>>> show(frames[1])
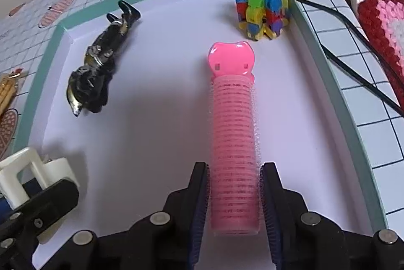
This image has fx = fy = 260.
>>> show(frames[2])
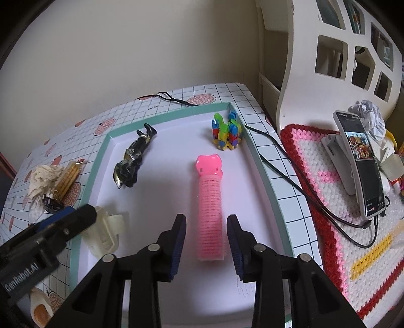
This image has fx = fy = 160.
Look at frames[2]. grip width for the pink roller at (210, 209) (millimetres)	22
